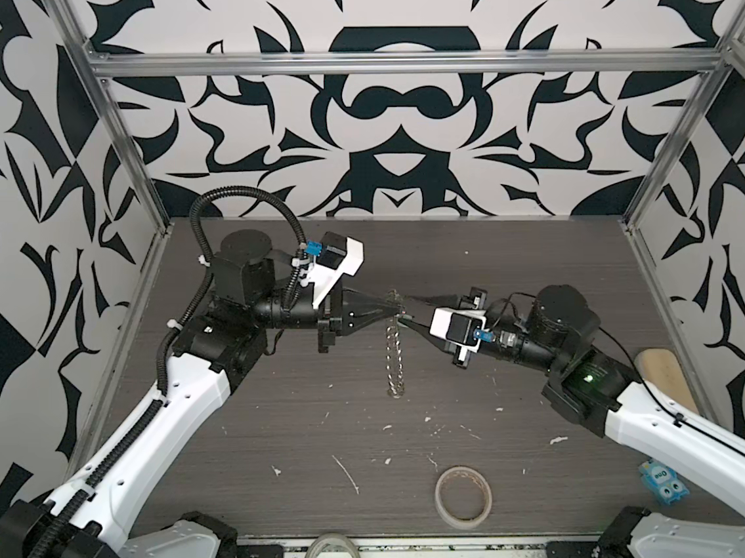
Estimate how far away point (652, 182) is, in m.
1.162
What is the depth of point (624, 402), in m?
0.530
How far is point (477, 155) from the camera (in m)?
1.134
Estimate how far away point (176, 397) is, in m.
0.486
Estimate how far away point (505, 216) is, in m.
1.267
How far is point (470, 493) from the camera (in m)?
0.829
